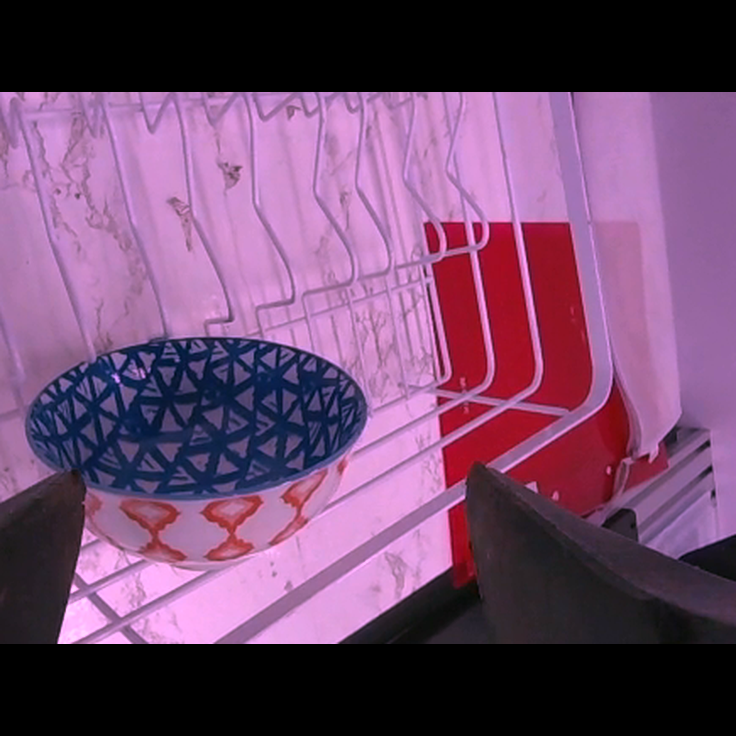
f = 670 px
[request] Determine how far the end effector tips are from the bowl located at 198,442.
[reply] 138 millimetres.
